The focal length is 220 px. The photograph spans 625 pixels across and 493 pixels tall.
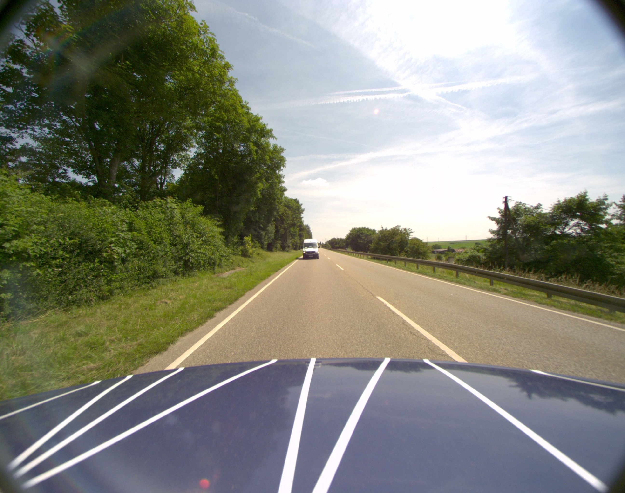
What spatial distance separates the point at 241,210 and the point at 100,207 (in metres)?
12.9

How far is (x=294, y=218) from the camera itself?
5991 centimetres

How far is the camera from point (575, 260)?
829 inches

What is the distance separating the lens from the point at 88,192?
10.1 metres

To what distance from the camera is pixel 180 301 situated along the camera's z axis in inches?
266

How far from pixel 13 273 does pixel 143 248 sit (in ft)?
10.8

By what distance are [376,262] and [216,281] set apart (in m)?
15.7

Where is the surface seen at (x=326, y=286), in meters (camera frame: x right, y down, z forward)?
(0.52, 1.54, 9.10)

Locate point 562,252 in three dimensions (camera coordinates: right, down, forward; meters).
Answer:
(24.30, 0.34, 21.39)

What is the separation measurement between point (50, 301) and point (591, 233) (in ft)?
119

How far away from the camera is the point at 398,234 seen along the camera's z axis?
86.8 ft

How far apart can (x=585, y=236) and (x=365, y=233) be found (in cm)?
5369

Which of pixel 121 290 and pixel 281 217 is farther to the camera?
pixel 281 217

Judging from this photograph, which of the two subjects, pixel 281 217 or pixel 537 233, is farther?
pixel 281 217

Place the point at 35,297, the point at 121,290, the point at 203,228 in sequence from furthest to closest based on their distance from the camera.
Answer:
the point at 203,228
the point at 121,290
the point at 35,297

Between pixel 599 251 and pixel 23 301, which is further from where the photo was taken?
pixel 599 251

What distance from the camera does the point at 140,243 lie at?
7.41 meters

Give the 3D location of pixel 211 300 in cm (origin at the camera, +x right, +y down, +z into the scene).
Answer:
(-315, 159, 673)

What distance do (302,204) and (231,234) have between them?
135 ft

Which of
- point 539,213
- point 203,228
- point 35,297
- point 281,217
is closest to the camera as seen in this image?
point 35,297

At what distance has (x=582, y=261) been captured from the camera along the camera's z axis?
21.1 metres

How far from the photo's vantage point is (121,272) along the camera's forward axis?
6.82 metres

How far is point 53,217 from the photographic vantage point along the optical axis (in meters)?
5.32
